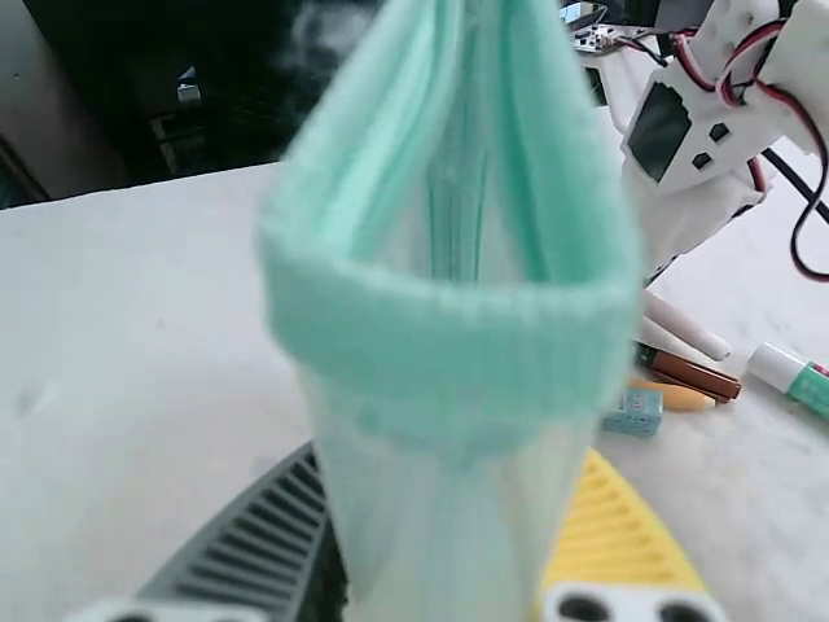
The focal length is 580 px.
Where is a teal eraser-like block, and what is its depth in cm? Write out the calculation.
Location: (637, 415)
Endpoints: (629, 433), (636, 388)
Apparent size = sqrt((636 - 629)^2 + (433 - 388)^2) = 46 px
True size ≈ 2.1 cm
Distance from the camera = focal length * true size / apparent size = 580 * 2.1 / 46 = 26.5 cm
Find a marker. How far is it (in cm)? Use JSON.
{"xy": [678, 398], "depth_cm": 28.3}
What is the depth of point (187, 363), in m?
0.321
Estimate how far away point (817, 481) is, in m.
0.255
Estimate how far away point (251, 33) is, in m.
0.706
